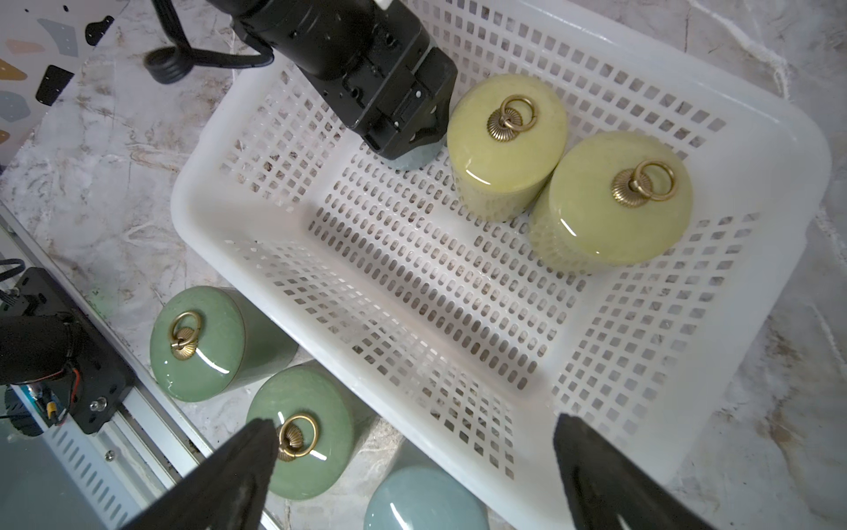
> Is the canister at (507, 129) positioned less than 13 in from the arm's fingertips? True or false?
true
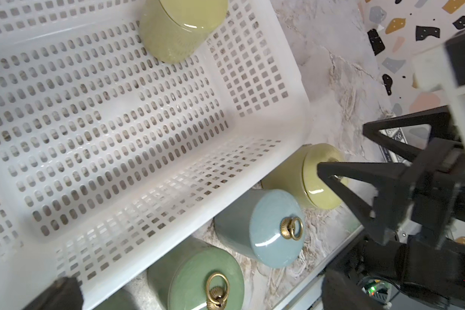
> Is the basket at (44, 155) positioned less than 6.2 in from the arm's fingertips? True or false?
false
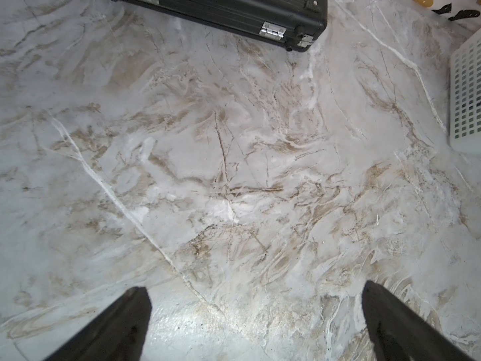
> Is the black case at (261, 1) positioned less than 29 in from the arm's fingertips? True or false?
true
